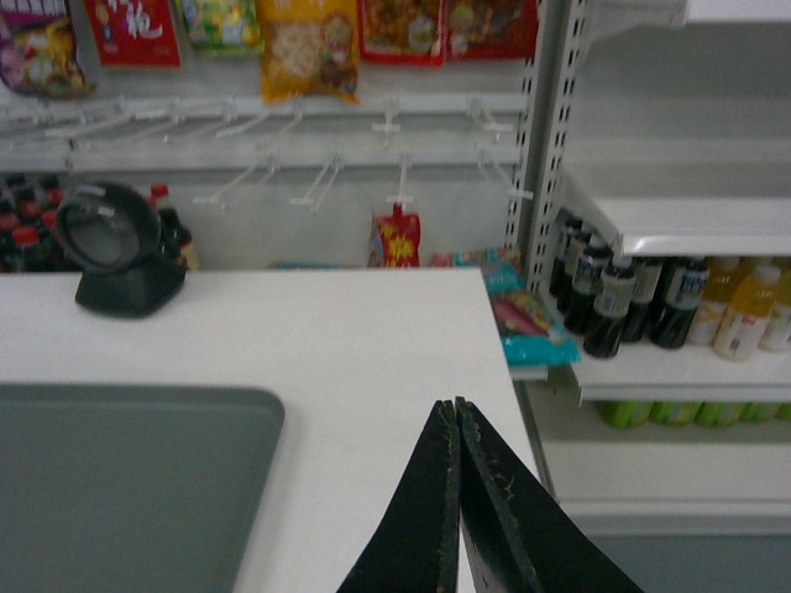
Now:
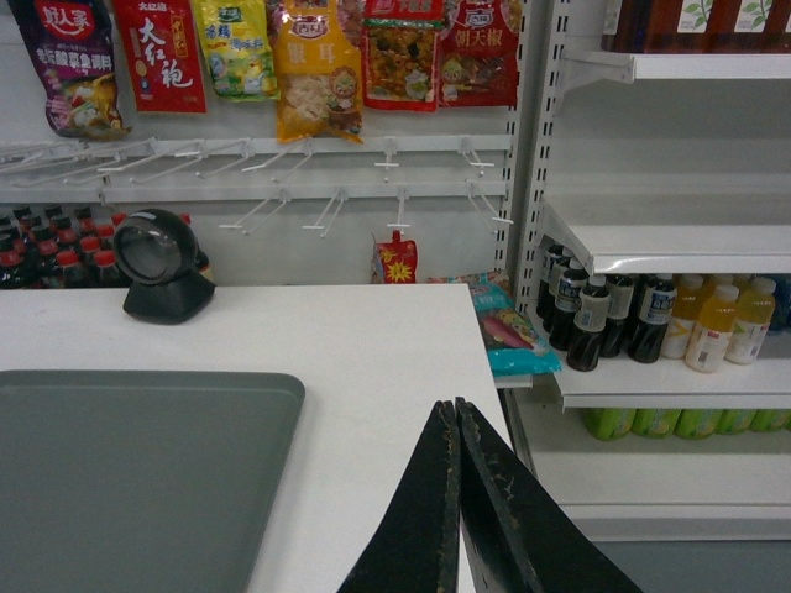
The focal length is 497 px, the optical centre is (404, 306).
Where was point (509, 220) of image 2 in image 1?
[524, 192]
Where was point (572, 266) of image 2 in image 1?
[593, 243]
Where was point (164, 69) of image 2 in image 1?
[129, 15]
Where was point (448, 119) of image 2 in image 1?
[456, 75]
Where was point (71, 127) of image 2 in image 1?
[26, 84]
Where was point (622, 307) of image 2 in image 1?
[647, 289]
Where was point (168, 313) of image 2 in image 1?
[127, 307]
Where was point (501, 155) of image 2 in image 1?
[515, 117]
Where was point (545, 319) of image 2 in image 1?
[560, 299]
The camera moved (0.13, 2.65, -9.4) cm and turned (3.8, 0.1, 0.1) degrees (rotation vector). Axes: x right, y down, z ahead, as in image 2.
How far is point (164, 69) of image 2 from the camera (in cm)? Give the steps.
In image 1: (129, 15)
Lens distortion: small
With the camera's turn undone = (129, 15) rotated by (-3.8, -0.1, -0.1) degrees = (137, 58)
Shift in x = 137 - 164 = -27 px
Pixels from centre = 137 - 404 = -267 px
Depth = (focal length · move right - pixels from centre · move ahead) / shift = (497 · 0.13 - (-267) · (-9.4)) / (-27) = (64.61 - 2509.8) / (-27) = -2445.19 / (-27) = 90.6 cm
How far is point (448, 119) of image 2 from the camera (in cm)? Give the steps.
In image 1: (456, 75)
Lens distortion: small
With the camera's turn undone = (456, 75) rotated by (-3.8, -0.1, -0.1) degrees = (453, 114)
Shift in x = 453 - 448 = 5 px, too small to triangulate
Estimated depth ≈ 99.0 cm
